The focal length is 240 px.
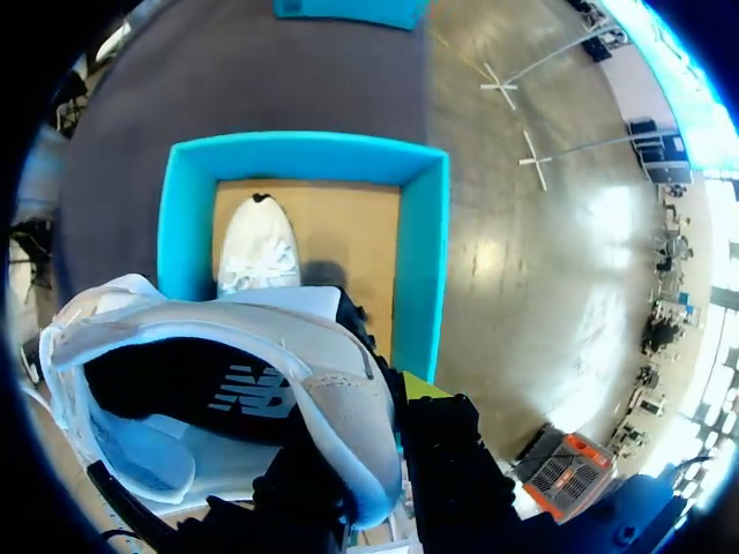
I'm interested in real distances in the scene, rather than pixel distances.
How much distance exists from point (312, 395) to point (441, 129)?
144.3 centimetres

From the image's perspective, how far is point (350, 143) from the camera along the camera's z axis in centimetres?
20.8

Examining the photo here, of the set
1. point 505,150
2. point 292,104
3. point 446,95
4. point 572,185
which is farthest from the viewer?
point 572,185

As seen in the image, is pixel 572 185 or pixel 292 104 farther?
pixel 572 185

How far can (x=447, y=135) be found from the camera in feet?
3.803

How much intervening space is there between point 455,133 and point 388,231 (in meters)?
1.199

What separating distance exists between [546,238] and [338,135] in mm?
1800

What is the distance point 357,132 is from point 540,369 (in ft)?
7.244

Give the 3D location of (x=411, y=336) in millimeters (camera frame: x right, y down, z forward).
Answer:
(34, 68, 311)

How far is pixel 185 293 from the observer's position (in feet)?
0.735

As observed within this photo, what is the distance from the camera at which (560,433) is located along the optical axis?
1747 millimetres

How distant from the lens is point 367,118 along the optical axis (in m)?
0.331

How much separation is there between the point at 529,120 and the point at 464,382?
201.4 centimetres

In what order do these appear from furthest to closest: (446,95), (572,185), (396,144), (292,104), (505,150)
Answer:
(572,185) → (505,150) → (446,95) → (292,104) → (396,144)

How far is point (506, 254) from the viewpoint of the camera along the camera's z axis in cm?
139.0

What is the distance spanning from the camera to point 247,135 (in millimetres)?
173

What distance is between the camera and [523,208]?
138.7 centimetres

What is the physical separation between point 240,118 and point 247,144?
18.2 centimetres

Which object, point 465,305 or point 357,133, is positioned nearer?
point 357,133

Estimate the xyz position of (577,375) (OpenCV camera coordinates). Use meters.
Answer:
(2.241, 1.072, 2.029)

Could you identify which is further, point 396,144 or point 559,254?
point 559,254

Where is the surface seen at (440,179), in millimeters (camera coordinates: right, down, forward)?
(58, -111, 237)

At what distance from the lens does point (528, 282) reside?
58.66 inches
